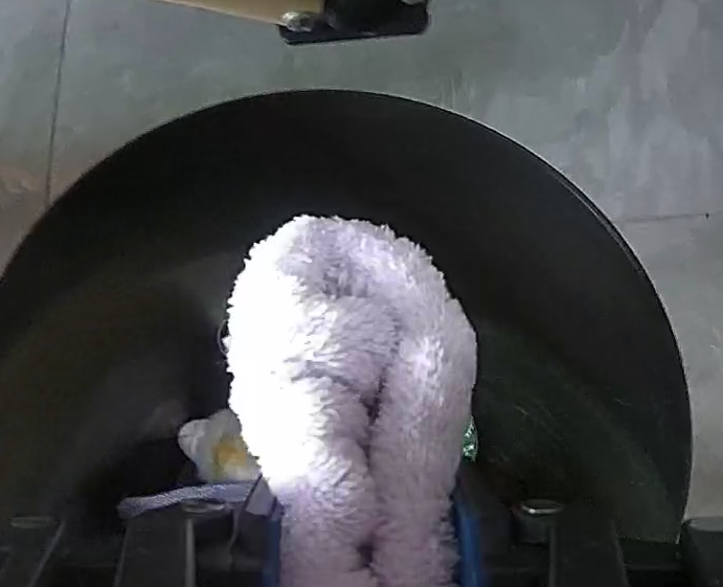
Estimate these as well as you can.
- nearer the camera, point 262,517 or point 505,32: point 262,517
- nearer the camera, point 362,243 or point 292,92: point 362,243
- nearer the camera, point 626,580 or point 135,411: point 626,580
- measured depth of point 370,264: 156 mm
